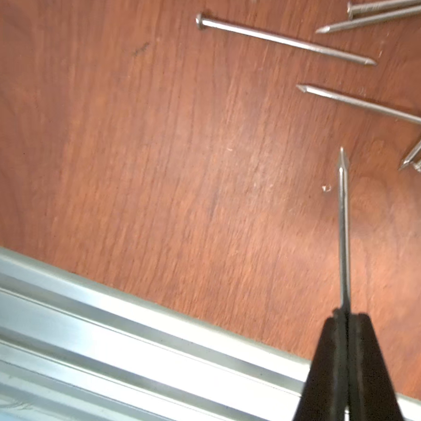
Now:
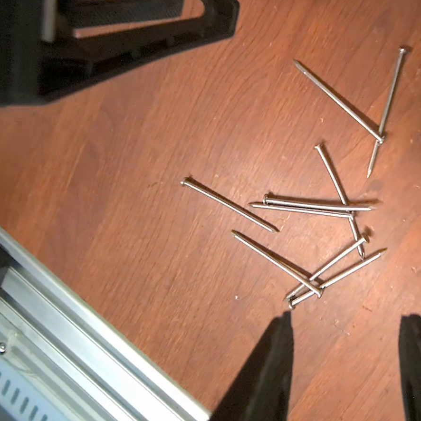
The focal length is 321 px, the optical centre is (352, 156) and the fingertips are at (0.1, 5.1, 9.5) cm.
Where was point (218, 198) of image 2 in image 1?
[265, 36]
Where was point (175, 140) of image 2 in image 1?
out of view
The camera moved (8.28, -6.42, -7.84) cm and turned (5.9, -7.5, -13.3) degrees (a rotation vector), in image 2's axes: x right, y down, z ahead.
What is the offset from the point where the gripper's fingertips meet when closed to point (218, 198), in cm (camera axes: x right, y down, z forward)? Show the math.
Match in image 1: (265, 36)
Lens distortion: small
Without the rotation = (265, 36) rotated by (-5.9, 7.5, 13.3) degrees = (335, 63)
Shift in y = 63 - 198 = -135 px
Pixels from centre = 63 - 156 = -93 px
Depth = (focal length × move down - pixels from centre × move ahead) / shift = (321 × (-6.42) - (-93) × (-7.84)) / (-135) = (-2060.82 - 729.12) / (-135) = -2789.94 / (-135) = 20.7 cm
Right of the camera = (x - centre x) × depth / focal length = (218 - 352) × 20.7 / 321 = -8.6 cm
Down from the camera = (y - centre y) × depth / focal length = (198 - 156) × 20.7 / 321 = 2.7 cm
From the fingertips = (right, down, depth) - fingertips = (-8.6, 2.7, 20.7) - (0.1, 5.1, 9.5) = (-8.7, -2.4, 11.2) cm
Would the fingertips close on that exact spot? no
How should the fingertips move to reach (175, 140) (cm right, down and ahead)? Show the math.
Match in image 1: out of view, so can't triangulate
Depth ≈ 22.0 cm
Right of the camera = (x - centre x) × depth / focal length = (175 - 352) × 22.0 / 321 = -12.1 cm
Down from the camera = (y - centre y) × depth / focal length = (140 - 156) × 22.0 / 321 = -1.1 cm
From the fingertips = (right, down, depth) - fingertips = (-12.1, -1.1, 22.0) - (0.1, 5.1, 9.5) = (-12.2, -6.2, 12.5) cm
Would the fingertips close on that exact spot? no
